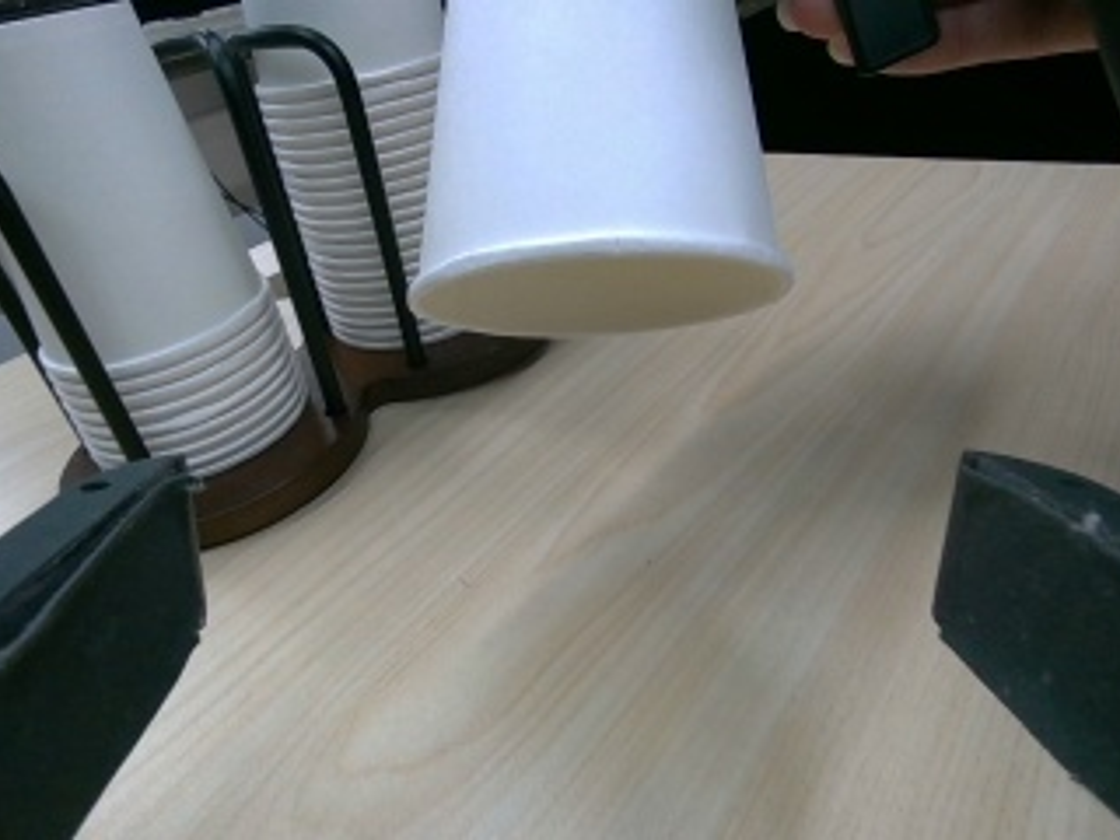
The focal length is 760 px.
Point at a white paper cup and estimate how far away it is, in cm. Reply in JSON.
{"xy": [596, 222], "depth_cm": 12.6}
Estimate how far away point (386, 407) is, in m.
0.286
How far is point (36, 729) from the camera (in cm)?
5.9
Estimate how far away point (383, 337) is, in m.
0.294
